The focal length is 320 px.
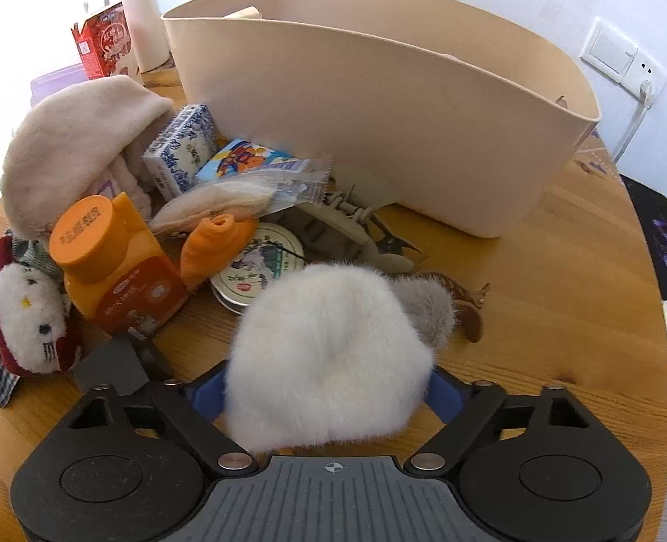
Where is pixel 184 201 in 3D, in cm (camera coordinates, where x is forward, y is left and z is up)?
(15.9, 7.9, 3.8)

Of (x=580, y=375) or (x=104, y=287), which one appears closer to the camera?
(x=104, y=287)

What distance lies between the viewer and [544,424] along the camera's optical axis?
6.1 centimetres

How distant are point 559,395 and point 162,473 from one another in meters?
0.100

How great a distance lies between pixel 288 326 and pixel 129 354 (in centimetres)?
8.2

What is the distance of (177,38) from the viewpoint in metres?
0.145

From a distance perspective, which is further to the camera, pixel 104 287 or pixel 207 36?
pixel 207 36

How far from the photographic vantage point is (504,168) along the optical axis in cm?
14.4

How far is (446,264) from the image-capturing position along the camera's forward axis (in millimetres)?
193

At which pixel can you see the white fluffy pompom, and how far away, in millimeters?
(327, 359), 112 millimeters

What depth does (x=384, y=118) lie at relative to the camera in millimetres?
149

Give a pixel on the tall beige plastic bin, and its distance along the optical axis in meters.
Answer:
(379, 114), 0.148 meters

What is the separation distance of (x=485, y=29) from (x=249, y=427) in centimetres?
35.4

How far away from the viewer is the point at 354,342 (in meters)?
0.114

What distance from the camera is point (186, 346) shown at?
15.7cm

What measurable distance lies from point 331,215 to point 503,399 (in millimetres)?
107

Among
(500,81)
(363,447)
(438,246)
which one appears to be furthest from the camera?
(438,246)

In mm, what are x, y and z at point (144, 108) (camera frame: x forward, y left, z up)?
(158, 115, 101)

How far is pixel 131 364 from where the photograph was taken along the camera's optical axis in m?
0.124
